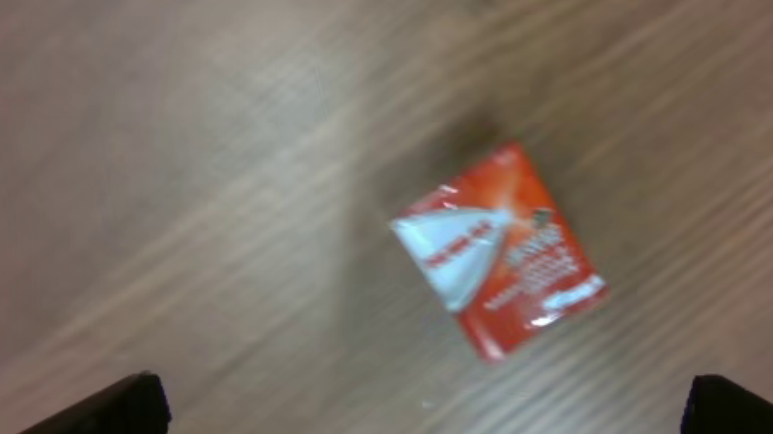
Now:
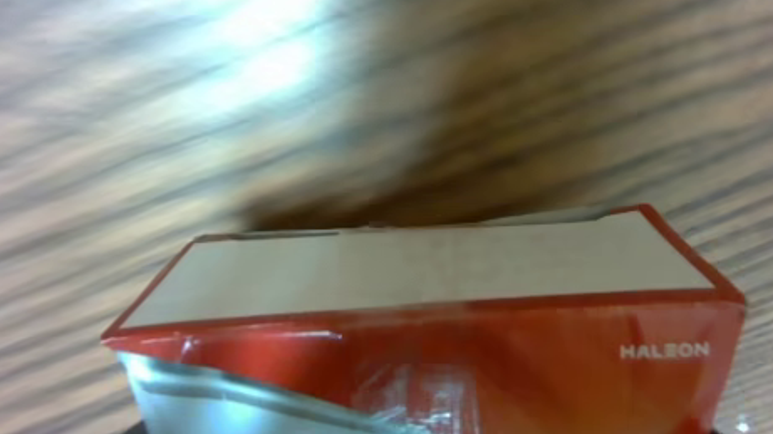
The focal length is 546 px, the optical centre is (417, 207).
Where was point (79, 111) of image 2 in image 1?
[304, 190]
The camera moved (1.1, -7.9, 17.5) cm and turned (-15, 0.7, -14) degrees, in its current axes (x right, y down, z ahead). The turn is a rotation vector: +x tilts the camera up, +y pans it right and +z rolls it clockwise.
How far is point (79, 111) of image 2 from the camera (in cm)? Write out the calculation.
In image 1: (304, 190)
Lens distortion: small
Corrected for the turn = (304, 190) rotated by (15, -0.7, 14) degrees = (317, 14)
Shift in x = 317 - 79 = 238 px
Pixels from centre = 317 - 417 = -100 px
Depth = (focal length * move right - pixels from centre * move ahead) / shift = (546 * 1.1 - (-100) * 17.5) / 238 = (600.6 - (-1750)) / 238 = 2350.6 / 238 = 9.9 cm
